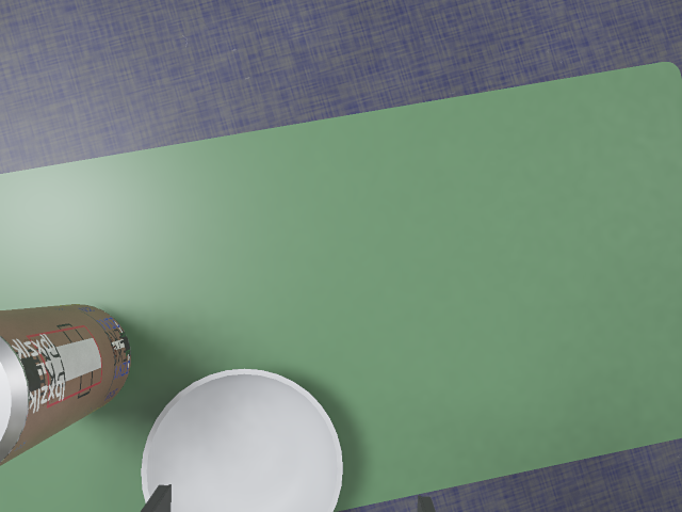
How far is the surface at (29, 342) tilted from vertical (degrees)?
0

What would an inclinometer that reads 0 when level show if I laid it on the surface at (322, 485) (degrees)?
50

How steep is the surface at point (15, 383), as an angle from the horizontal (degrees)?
44

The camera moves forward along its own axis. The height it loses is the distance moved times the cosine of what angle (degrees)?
4

